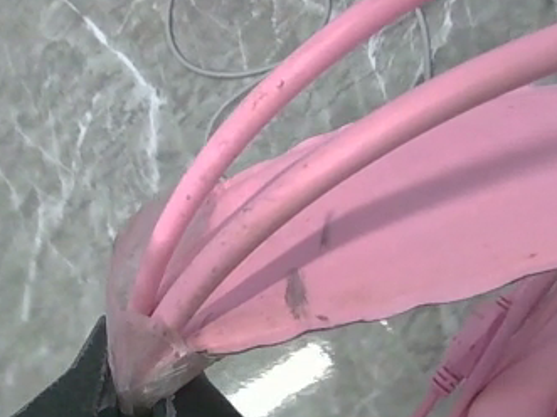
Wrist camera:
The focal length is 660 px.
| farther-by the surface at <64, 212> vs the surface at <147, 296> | 34 cm |
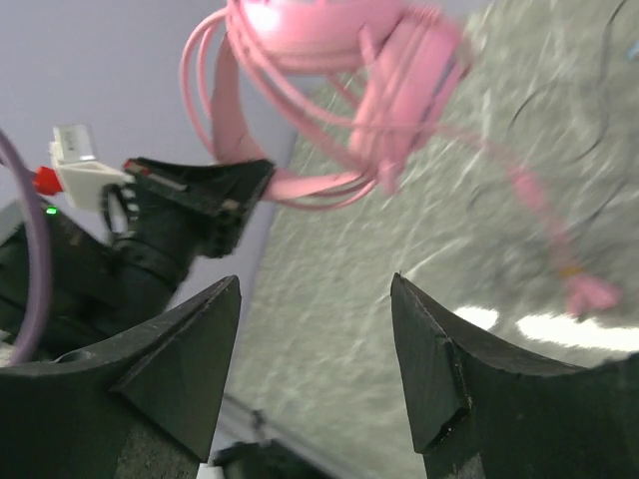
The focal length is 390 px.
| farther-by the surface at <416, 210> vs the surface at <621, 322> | 22 cm |
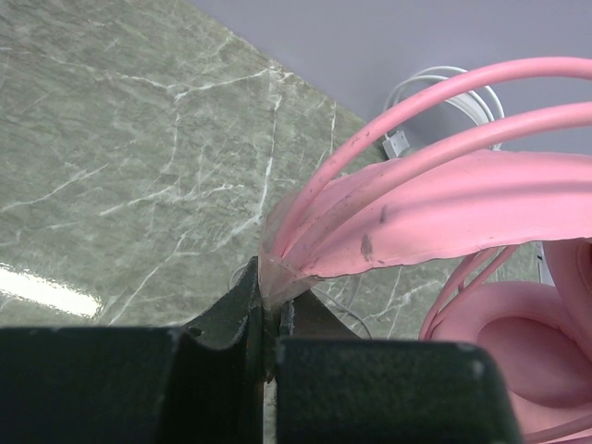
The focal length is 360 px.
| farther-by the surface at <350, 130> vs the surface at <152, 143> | 18 cm |
